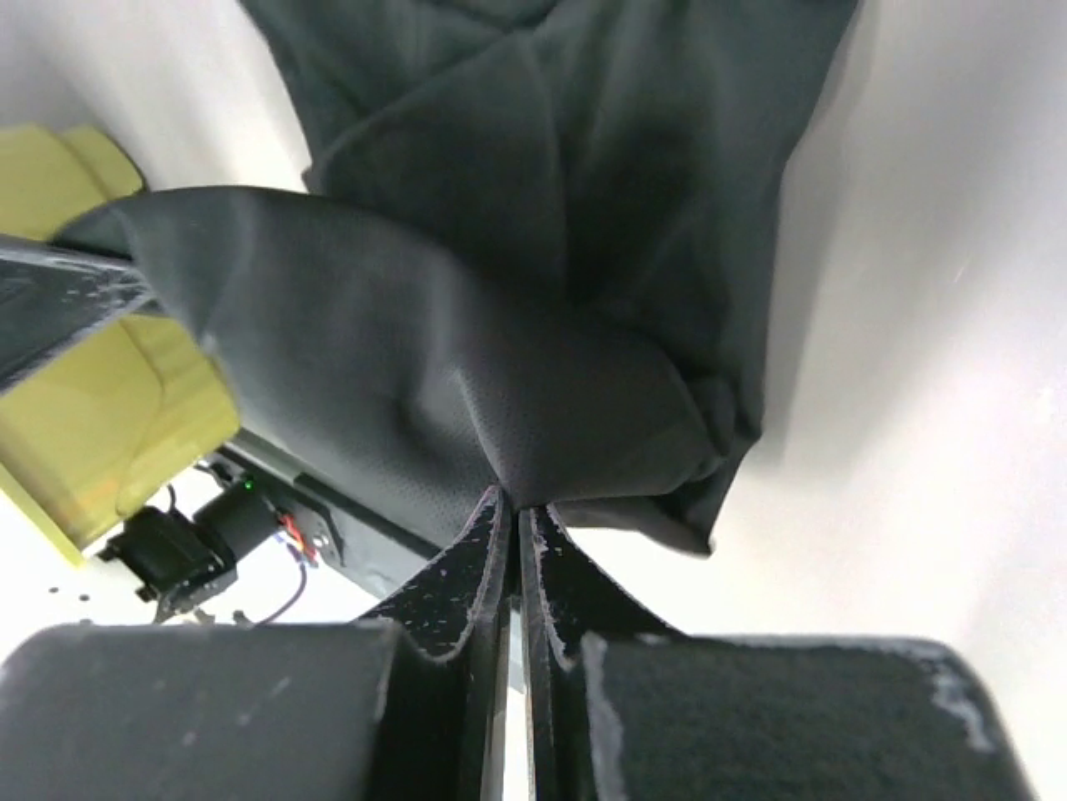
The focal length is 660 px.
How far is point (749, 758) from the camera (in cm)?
3.0
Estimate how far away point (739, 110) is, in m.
0.178
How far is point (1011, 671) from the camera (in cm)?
24.4
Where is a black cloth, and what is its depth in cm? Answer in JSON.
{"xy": [479, 199], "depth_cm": 25.4}
